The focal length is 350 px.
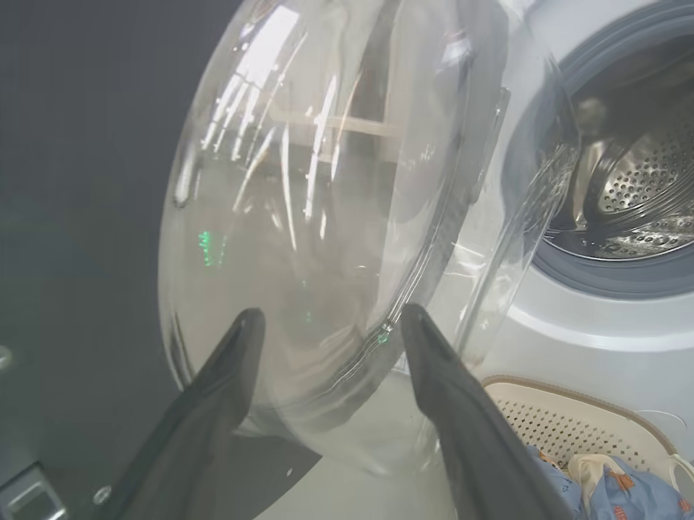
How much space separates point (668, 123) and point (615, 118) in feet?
0.287

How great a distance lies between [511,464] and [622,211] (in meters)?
0.885

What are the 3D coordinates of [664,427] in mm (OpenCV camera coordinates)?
(513, 271, 543)

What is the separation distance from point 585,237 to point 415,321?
86.0 cm

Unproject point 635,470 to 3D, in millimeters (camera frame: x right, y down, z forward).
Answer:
(419, 305, 485)

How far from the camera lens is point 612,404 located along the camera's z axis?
545 millimetres

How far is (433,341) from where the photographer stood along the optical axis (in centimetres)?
8.8

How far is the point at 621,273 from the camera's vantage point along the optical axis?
0.470m

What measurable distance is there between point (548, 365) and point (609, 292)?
0.470 ft

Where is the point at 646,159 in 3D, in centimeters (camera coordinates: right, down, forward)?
(57.7, -19.5, 67.8)

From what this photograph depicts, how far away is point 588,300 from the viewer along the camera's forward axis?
19.48 inches

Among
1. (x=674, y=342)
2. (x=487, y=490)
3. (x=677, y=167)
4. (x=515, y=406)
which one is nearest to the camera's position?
(x=487, y=490)

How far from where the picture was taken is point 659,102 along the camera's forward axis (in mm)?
624

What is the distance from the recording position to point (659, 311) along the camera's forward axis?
0.470m

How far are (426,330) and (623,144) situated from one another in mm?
811

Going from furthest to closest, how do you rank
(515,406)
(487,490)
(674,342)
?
(515,406) > (674,342) > (487,490)

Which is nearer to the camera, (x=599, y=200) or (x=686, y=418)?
(x=686, y=418)

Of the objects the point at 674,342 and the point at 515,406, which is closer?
the point at 674,342

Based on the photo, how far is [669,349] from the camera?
473 millimetres

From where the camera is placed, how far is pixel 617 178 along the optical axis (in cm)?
71.1

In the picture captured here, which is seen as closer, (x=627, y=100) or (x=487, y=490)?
(x=487, y=490)

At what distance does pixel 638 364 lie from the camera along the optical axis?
497 mm

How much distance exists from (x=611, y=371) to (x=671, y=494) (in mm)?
166
